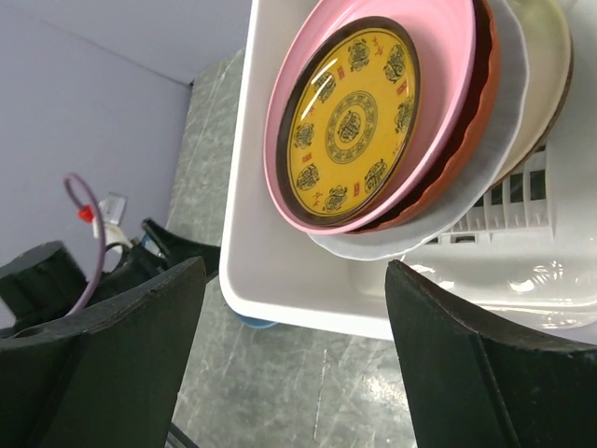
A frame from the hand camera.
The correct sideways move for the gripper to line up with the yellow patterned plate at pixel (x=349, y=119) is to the right.
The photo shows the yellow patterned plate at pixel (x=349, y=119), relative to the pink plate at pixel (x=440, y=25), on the left.
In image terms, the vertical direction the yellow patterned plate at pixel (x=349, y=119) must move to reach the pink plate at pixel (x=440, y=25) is up.
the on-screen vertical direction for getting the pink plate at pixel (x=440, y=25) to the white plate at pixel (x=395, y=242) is down
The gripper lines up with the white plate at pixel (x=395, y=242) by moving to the right.
